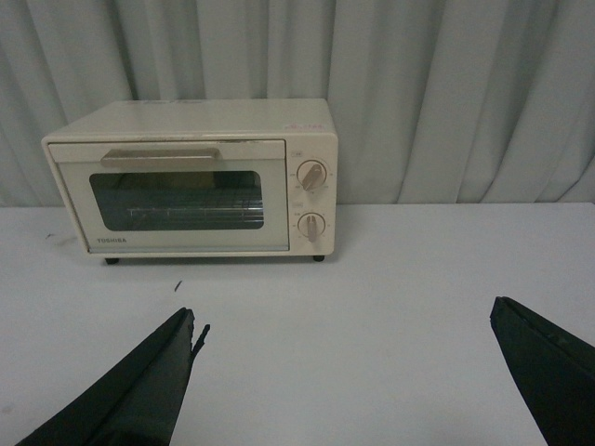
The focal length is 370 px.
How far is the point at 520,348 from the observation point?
89mm

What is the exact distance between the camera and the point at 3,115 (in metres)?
0.604

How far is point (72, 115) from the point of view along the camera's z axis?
590 mm

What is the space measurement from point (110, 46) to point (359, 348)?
0.551 metres

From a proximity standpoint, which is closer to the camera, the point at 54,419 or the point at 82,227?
the point at 54,419

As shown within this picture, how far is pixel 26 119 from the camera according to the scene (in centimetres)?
61.1

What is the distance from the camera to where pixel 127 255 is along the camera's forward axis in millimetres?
517

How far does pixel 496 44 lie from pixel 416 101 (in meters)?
0.135

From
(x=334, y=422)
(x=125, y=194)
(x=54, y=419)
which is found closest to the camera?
(x=54, y=419)

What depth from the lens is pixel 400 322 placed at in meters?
0.452

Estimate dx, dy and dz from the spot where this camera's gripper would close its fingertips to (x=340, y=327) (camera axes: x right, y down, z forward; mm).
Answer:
(43, 98, 346)

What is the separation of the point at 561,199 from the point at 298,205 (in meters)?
0.547

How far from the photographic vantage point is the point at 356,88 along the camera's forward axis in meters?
0.580

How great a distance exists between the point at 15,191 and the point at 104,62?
0.324 metres

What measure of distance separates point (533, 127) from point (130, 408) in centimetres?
71.3

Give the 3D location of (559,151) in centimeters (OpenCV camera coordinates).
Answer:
(44.9, -13.0, 63.1)

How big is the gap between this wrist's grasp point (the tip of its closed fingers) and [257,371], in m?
0.323

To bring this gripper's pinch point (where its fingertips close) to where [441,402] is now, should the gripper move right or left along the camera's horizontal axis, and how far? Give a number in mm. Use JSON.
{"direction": "right", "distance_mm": 133}

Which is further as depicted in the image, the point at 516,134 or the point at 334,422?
the point at 516,134

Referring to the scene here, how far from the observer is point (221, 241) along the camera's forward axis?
20.30 inches

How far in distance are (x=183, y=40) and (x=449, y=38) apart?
0.396 m

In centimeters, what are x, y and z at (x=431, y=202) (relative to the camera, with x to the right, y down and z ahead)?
(25.2, -4.8, 69.8)

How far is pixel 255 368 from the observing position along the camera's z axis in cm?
39.5

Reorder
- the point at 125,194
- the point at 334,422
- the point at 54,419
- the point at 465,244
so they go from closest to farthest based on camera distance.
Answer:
the point at 54,419
the point at 334,422
the point at 125,194
the point at 465,244

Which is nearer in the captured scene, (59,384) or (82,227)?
(59,384)

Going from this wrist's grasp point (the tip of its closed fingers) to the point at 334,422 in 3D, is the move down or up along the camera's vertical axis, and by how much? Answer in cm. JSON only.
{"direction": "down", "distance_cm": 16.0}

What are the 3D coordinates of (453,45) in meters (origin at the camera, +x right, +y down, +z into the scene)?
(0.231, -0.271, 0.547)
